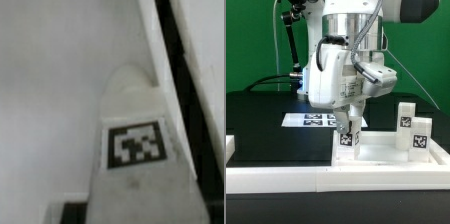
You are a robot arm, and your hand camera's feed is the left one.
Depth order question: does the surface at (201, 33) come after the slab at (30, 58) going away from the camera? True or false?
false
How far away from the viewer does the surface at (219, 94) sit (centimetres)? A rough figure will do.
roughly 12 cm
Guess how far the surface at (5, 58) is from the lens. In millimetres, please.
roughly 143 mm
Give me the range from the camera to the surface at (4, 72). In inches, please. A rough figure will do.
roughly 6 in
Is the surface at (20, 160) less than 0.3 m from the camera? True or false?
true
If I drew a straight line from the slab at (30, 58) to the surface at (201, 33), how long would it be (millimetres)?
roughly 91 mm
